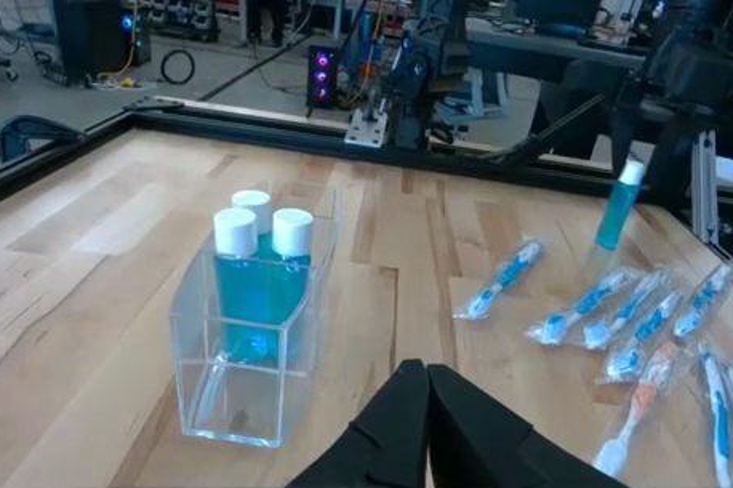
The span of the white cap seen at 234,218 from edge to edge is 0.021 m.
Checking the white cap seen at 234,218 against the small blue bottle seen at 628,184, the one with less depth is the white cap.
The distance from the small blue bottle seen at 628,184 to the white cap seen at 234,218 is 0.391 m.
